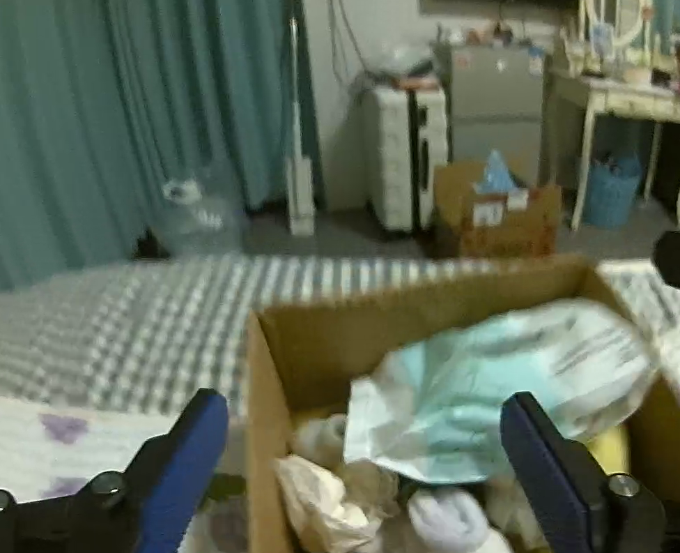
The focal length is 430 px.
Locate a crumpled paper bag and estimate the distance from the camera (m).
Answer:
(329, 500), 0.176 m

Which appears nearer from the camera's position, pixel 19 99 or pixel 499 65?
pixel 19 99

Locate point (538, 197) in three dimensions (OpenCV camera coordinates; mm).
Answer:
(680, -274, 1349)

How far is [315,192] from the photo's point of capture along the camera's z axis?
6.858 feet

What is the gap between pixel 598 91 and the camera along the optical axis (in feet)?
4.605

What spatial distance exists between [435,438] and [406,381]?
51mm

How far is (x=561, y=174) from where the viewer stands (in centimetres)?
190.9

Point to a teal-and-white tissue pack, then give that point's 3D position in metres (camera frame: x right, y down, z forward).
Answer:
[476, 408], at (0.063, 0.061, 0.185)

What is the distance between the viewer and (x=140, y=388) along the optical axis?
1.001 ft

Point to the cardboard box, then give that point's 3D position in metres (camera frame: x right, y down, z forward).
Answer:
[289, 513], at (-0.025, 0.112, 0.181)

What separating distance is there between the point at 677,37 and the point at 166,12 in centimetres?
255.5

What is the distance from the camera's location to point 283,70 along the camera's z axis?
1806 millimetres

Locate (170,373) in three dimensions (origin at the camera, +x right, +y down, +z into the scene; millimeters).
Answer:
(-137, 77, 321)

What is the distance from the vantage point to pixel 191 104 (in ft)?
6.103

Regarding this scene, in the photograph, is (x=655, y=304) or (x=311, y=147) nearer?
(x=655, y=304)

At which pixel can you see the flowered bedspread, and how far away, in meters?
(14, 465), 0.213 meters

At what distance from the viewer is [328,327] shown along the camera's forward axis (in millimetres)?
239

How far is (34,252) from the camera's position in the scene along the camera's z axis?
111.9cm

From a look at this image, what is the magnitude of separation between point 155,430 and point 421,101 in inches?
57.73

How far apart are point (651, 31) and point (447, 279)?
7.641 feet
